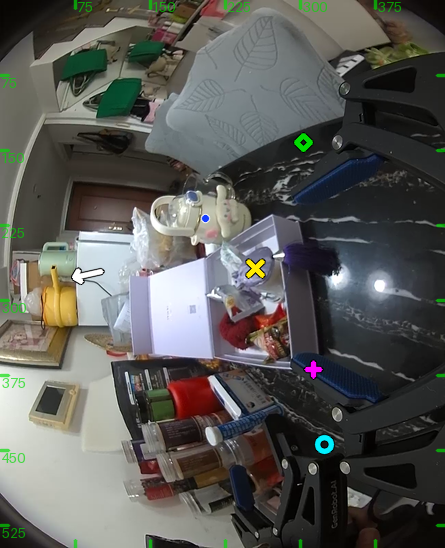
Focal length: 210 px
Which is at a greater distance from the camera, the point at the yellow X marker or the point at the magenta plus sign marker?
Comparing the point at the magenta plus sign marker and the point at the yellow X marker, the more distant object is the point at the yellow X marker.
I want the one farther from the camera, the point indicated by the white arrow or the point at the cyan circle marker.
As for the point indicated by the white arrow and the point at the cyan circle marker, the farther away is the point indicated by the white arrow.
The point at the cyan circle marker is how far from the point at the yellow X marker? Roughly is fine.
Straight-line distance, the point at the yellow X marker to the point at the cyan circle marker: 31 centimetres.
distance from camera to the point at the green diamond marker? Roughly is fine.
The point at the green diamond marker is at a depth of 31 centimetres.
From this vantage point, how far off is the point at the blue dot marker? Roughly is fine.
Measured from the camera, the point at the blue dot marker is 36 centimetres away.
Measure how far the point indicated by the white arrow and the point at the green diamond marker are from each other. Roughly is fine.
Between the point indicated by the white arrow and the point at the green diamond marker, the distance is 129 centimetres.
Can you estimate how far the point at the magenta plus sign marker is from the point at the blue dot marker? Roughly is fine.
Straight-line distance, the point at the blue dot marker to the point at the magenta plus sign marker: 32 centimetres.
